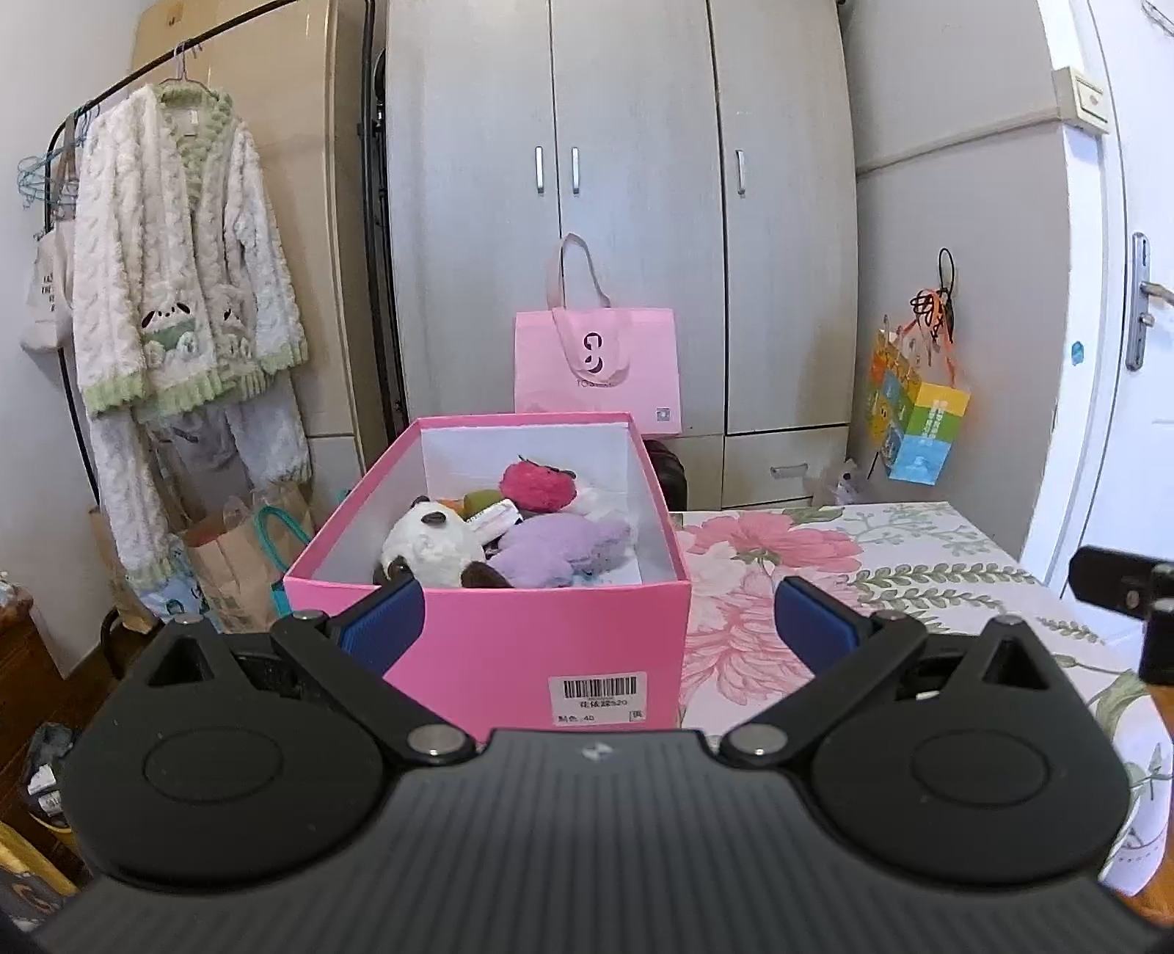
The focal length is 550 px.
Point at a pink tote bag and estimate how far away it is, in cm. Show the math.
Pixel: (601, 359)
Opposite edges: (515, 333), (674, 333)
Size in the image = 674 − 515 = 159 px
Real size ≈ 30.8 cm
Distance from the camera = focal length × real size ÷ size in the image = 550 × 30.8 ÷ 159 = 106.5 cm
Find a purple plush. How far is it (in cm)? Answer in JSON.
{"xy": [544, 551], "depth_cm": 38.1}
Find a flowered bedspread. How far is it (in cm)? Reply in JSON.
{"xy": [919, 561], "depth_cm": 43.0}
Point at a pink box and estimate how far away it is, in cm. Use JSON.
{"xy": [495, 657], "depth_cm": 24.9}
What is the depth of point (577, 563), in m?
0.39
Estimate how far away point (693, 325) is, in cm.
114.1
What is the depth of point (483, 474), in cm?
51.5
